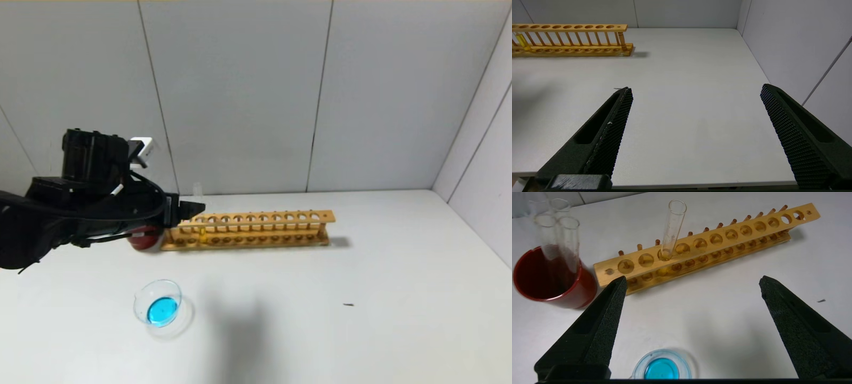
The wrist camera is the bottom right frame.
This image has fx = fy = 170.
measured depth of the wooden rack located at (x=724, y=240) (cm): 28
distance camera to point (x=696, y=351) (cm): 31
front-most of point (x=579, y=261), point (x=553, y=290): point (x=579, y=261)
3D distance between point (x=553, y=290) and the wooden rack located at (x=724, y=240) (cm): 29
